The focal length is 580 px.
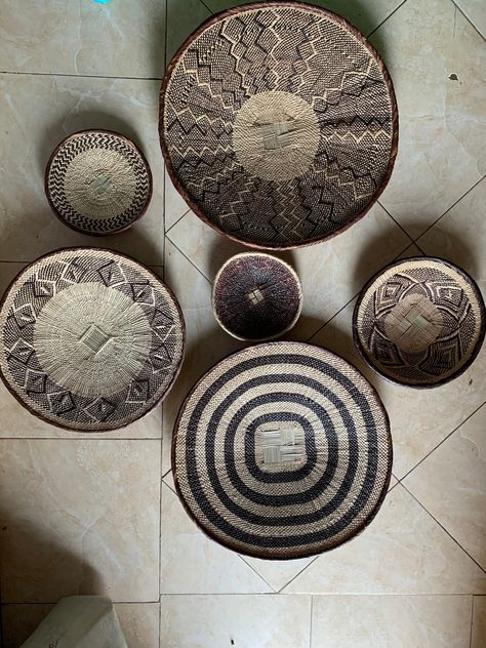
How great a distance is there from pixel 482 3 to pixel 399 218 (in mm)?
659

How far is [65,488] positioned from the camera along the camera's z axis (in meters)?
1.68

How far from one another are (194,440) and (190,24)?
1181 mm

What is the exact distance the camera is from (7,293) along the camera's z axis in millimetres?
1511

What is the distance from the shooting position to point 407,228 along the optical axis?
1698mm

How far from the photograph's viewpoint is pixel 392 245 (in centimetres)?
170

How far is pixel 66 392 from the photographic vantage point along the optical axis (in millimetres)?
1571

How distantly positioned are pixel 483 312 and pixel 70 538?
1.34 m

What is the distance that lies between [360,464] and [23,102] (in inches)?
55.0

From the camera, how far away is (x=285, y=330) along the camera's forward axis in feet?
5.25

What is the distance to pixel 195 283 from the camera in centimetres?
168

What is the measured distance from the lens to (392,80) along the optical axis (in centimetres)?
166

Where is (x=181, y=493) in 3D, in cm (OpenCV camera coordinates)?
(-17, 46, 157)

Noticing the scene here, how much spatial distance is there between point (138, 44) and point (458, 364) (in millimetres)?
1272

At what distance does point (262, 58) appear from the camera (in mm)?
1584

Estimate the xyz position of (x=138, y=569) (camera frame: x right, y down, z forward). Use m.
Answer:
(-0.31, 0.72, 1.70)

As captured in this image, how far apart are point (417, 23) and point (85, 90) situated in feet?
3.20

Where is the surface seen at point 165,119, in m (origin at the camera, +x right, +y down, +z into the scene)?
(-0.20, -0.54, 1.52)
